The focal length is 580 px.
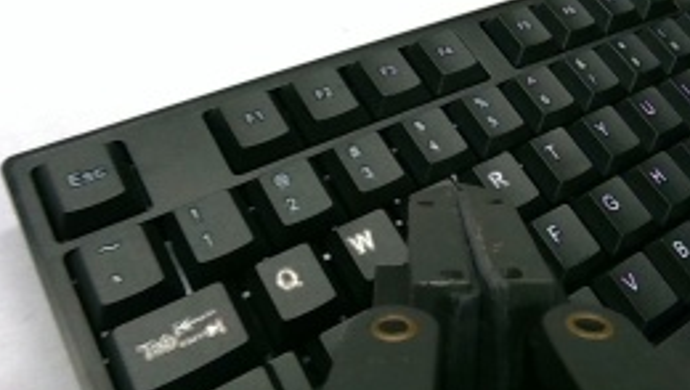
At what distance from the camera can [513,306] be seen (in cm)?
7.5

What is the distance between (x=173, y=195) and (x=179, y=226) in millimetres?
10

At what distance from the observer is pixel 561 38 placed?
0.170 meters

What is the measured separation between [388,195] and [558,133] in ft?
0.165

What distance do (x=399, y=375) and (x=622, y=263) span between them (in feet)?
0.301

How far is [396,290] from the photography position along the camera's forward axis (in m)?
0.089

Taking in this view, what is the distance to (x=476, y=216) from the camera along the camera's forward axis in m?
0.093

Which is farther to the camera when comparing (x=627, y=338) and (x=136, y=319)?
(x=136, y=319)

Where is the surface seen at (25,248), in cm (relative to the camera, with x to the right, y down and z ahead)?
(-7.4, 1.2, 14.2)

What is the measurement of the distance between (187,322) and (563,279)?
8.3cm

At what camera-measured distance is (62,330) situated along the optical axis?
0.382 ft

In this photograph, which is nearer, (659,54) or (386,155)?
(386,155)

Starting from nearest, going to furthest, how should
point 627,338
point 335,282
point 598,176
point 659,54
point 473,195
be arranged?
point 627,338
point 473,195
point 335,282
point 598,176
point 659,54

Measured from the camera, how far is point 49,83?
0.166 meters

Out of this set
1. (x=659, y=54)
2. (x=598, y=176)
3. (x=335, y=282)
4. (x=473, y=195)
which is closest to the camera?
(x=473, y=195)

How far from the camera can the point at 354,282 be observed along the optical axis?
123 mm

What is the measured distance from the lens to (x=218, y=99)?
5.68 inches

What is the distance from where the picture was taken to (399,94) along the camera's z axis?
0.485 feet

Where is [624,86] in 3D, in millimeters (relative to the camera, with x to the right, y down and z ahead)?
(84, -33, 165)

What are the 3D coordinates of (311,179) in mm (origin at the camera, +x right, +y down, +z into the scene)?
(-7, -4, 133)

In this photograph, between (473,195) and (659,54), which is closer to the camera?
(473,195)

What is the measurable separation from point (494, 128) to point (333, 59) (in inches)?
1.83

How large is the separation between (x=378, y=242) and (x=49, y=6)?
12.8 centimetres
